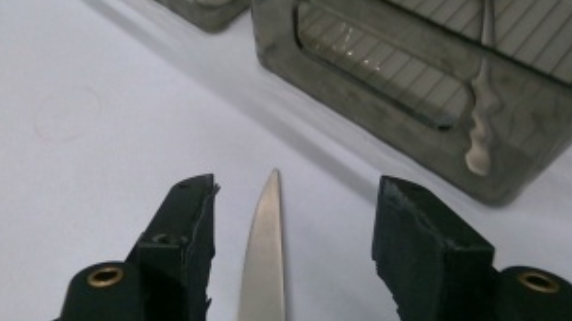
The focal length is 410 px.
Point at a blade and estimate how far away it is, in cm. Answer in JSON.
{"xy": [261, 297], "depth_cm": 17.2}
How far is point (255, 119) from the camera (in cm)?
21.6
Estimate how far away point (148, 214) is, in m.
0.197
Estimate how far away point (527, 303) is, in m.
0.062
